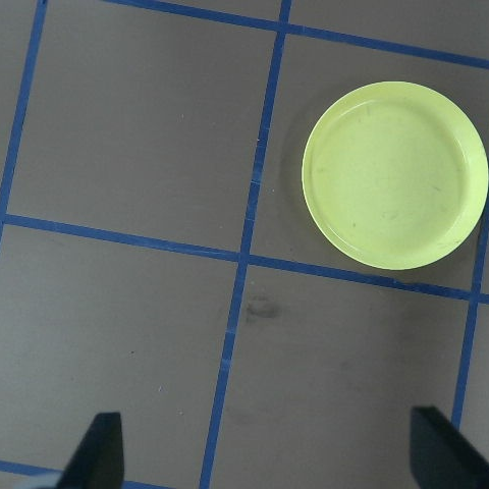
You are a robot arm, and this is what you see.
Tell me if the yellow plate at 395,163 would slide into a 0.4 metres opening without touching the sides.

Yep.

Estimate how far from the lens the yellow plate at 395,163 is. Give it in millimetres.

474 millimetres.

